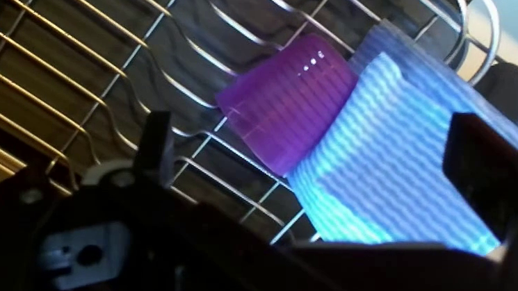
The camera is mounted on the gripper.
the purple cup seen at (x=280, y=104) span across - 0.084 m.
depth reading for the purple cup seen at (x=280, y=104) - 0.337 m.
